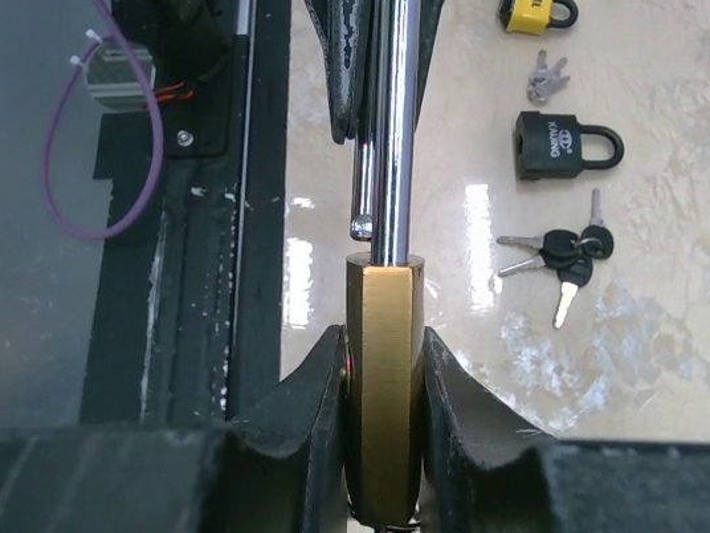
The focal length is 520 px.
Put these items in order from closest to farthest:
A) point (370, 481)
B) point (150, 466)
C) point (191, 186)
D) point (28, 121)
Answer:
1. point (150, 466)
2. point (370, 481)
3. point (191, 186)
4. point (28, 121)

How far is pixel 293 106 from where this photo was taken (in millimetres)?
478

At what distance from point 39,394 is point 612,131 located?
0.509 meters

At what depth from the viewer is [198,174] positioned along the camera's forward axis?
0.461 meters

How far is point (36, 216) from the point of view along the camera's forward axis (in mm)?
461

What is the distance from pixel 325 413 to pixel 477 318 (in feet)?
1.077

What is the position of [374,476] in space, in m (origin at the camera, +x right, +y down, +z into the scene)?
(0.004, 0.039, 0.096)

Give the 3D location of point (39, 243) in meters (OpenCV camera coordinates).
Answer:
(-0.265, -0.019, 0.452)

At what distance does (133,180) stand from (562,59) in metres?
0.396

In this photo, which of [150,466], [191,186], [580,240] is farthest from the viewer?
[191,186]

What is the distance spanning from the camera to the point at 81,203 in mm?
460

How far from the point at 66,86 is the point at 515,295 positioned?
0.444m

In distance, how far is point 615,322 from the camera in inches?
15.34

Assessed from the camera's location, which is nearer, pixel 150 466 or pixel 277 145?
pixel 150 466

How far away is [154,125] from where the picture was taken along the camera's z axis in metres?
0.447

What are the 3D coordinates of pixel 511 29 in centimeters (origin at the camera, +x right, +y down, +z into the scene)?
(14.5, -21.9, 47.4)

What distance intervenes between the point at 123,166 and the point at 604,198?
0.412m

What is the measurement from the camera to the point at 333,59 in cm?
11.3

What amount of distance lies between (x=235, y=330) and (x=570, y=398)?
263 millimetres

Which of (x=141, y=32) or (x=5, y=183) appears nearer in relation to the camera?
(x=141, y=32)

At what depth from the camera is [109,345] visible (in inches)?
16.46

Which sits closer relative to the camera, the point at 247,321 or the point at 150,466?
the point at 150,466

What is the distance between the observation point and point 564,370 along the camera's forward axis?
0.383 metres
